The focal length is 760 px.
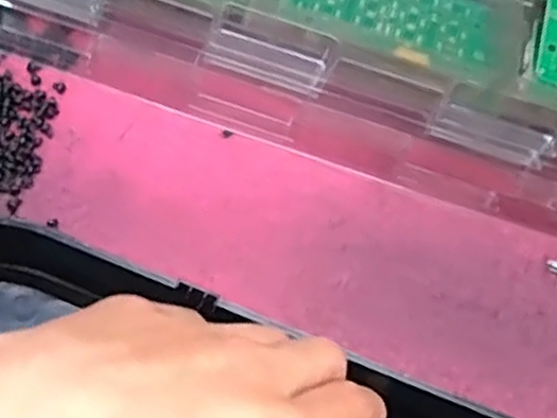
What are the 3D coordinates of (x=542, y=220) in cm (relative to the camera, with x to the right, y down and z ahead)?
(12.1, 0.5, 37.3)

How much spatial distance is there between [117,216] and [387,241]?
0.12 meters

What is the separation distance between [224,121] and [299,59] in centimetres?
5.1

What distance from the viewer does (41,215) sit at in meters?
0.31

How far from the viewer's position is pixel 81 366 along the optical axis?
0.18 m

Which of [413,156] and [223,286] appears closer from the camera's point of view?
[223,286]

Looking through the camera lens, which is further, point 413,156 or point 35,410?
point 413,156

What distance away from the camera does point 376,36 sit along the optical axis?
0.34 m

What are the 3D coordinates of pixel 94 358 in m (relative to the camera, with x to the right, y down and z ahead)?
(-0.047, 0.038, 0.191)

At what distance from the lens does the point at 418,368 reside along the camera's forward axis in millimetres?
326

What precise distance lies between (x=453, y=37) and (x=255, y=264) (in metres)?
0.14

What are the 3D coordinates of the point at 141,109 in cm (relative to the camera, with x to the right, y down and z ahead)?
(-6.4, -4.6, 34.5)

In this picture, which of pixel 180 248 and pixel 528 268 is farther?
pixel 528 268

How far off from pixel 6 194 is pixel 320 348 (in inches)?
5.83

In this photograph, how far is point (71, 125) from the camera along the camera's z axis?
1.087ft

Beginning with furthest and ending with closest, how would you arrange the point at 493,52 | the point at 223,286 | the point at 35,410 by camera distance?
the point at 493,52
the point at 223,286
the point at 35,410

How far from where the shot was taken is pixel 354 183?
35.5cm

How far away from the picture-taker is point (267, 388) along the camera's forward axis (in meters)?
0.21

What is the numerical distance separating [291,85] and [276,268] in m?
0.08

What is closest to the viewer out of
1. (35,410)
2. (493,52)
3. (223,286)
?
(35,410)

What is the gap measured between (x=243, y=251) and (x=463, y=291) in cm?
9.8

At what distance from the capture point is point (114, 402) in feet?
0.59

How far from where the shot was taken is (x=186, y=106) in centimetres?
35.0
